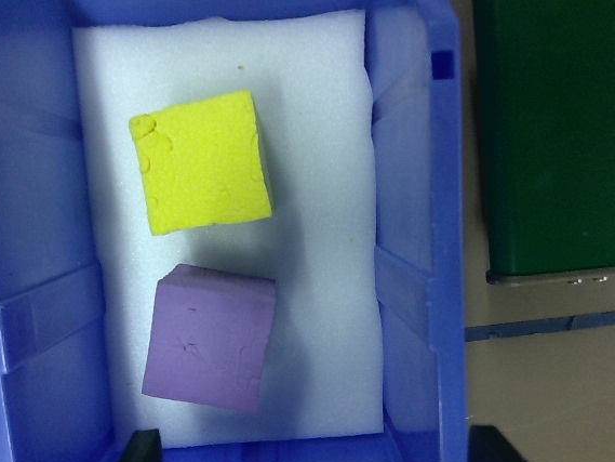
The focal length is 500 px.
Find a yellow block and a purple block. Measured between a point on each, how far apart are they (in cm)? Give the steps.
Yellow block: pixel (203, 162), depth ≈ 22.9 cm
Purple block: pixel (210, 335), depth ≈ 24.5 cm
Offset in the image plane ≈ 8.2 cm
Depth offset = 24.5 - 22.9 = 1.6 cm
Distance = √(offset in the image plane² + depth offset²) = √(8.2² + 1.6²) = 8.4 cm
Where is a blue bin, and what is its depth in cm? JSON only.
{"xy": [30, 272], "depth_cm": 23.0}
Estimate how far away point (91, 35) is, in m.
0.277
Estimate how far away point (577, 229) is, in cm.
25.3
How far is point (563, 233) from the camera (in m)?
0.255
